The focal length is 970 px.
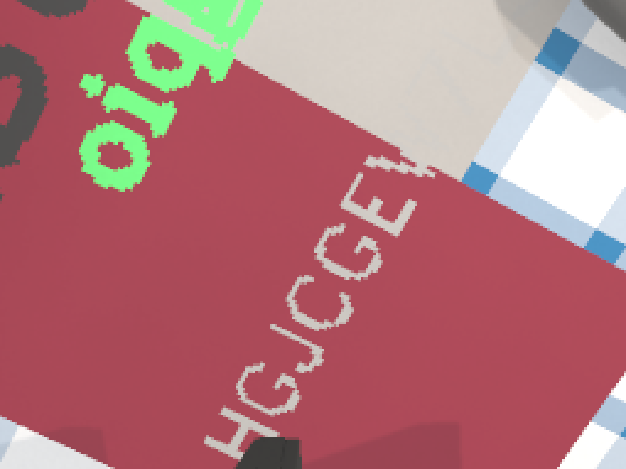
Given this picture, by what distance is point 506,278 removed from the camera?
0.145 meters

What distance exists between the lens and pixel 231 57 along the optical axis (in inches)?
5.40

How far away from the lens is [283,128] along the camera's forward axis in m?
0.140

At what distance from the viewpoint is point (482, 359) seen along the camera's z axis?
151 millimetres

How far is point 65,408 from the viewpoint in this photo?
0.524 ft

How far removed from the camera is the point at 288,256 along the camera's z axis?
147 millimetres

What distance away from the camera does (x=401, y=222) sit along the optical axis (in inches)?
5.66

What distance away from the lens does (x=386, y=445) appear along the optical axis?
0.157 meters

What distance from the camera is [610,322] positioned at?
14.7 centimetres
